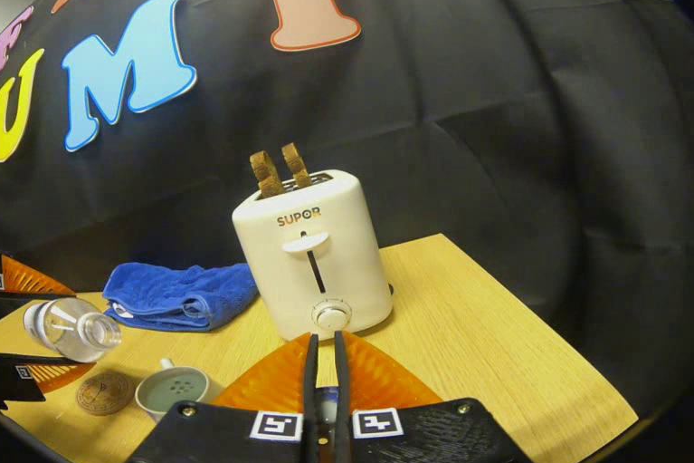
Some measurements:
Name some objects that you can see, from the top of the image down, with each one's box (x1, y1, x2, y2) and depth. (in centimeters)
white toaster: [233, 169, 392, 340]; 23.2 cm
blue towel: [103, 263, 257, 332]; 32.0 cm
green cup: [135, 358, 220, 422]; 12.9 cm

